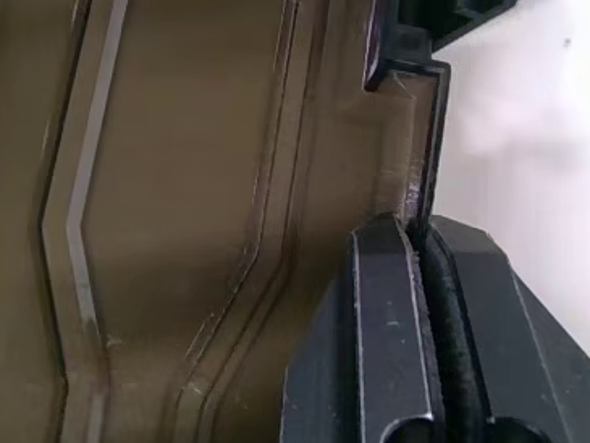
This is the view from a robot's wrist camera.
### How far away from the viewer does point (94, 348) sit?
It's roughly 9.5cm from the lens.

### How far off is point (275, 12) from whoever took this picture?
Depth: 10.8cm.

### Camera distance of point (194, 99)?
Around 10.4cm.

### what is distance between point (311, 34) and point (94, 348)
Straight line: 6.1cm.

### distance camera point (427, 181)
Roughly 10.0cm from the viewpoint.

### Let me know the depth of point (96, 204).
About 9.9cm.

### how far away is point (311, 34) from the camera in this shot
10.8cm from the camera.

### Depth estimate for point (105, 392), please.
Close to 9.4cm.

